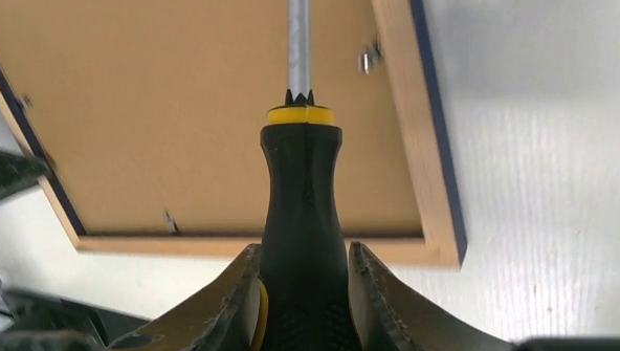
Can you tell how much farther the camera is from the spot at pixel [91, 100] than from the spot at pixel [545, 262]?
Something like 0.107 m.
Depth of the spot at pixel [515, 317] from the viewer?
It's about 0.239 m away.
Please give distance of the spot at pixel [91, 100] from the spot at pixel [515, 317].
Around 0.311 m.
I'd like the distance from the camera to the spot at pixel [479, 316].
I'd say 0.251 m.
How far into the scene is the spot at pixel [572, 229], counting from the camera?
Roughly 0.206 m from the viewpoint.
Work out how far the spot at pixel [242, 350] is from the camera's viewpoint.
That's 0.097 m.
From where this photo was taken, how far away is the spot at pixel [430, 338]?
That's 0.071 m.
